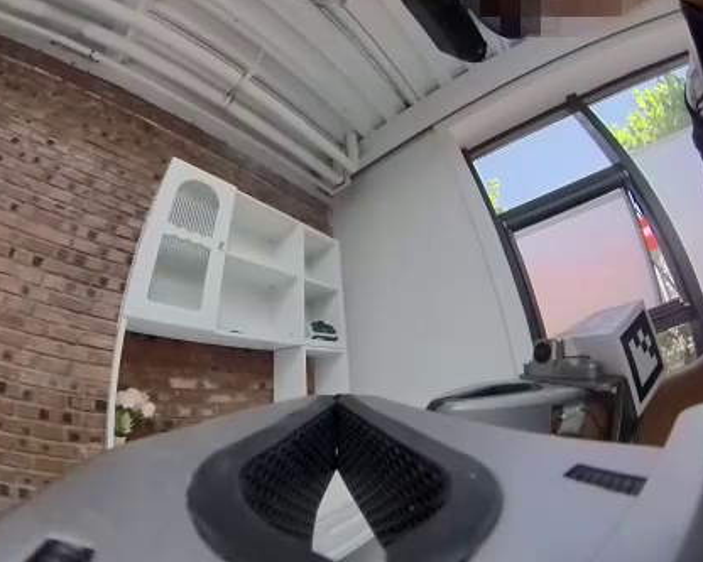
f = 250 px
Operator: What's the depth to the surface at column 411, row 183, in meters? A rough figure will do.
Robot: 1.80 m
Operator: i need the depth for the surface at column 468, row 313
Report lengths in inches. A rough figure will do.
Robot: 52 in
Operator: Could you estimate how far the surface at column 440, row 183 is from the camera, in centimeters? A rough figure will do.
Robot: 166 cm
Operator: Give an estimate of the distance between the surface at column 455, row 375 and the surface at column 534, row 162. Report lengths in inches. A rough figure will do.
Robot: 63 in
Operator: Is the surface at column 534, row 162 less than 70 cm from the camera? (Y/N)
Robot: N
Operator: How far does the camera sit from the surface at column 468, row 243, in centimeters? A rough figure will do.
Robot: 143 cm
